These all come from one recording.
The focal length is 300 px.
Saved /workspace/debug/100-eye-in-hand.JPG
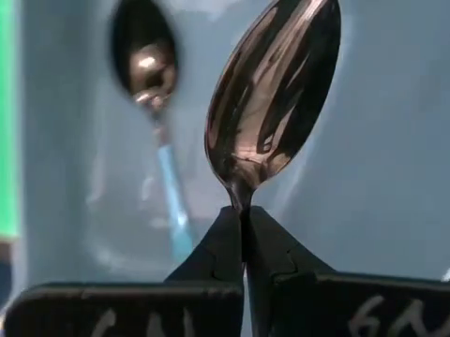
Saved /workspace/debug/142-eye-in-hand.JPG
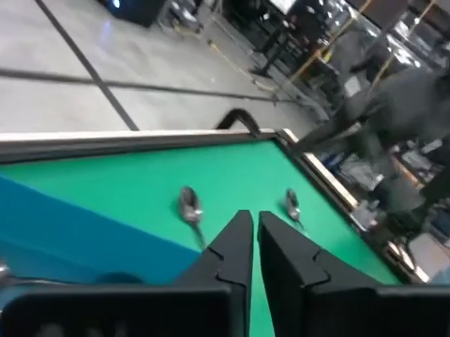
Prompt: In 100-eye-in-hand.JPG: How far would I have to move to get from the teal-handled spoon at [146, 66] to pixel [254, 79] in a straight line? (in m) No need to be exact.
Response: 0.11

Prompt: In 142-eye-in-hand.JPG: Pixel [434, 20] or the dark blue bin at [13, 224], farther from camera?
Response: pixel [434, 20]

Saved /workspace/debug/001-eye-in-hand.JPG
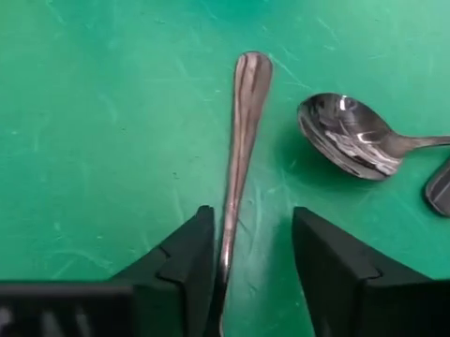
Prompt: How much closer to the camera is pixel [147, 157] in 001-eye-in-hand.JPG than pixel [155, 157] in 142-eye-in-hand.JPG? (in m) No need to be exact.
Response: 0.36

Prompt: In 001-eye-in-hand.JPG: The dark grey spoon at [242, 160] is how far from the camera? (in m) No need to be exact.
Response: 0.12

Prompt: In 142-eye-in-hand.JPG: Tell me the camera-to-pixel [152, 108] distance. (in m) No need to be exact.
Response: 2.17

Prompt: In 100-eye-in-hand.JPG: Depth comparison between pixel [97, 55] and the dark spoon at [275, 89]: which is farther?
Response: pixel [97, 55]

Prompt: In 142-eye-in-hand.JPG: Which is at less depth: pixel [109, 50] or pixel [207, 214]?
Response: pixel [207, 214]

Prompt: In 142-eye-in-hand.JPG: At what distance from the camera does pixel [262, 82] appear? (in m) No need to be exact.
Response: 4.28

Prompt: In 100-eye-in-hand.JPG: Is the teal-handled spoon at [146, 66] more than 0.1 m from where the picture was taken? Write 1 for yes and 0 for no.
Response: 1

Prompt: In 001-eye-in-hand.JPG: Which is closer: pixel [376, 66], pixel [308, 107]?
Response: pixel [308, 107]

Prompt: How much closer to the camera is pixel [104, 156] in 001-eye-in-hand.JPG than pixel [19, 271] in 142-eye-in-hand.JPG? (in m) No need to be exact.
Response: 0.14

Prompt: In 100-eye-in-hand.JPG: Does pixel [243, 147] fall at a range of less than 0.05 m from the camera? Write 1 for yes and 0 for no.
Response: 0

